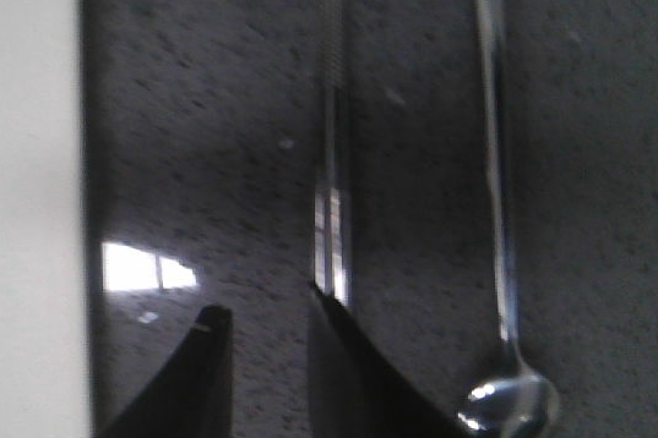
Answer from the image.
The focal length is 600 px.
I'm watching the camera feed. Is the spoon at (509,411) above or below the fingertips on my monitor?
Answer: below
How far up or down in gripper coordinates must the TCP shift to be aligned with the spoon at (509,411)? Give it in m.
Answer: 0.078m down
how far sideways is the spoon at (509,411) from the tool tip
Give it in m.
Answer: 0.082m to the right
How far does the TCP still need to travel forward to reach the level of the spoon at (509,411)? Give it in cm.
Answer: ~7.4cm
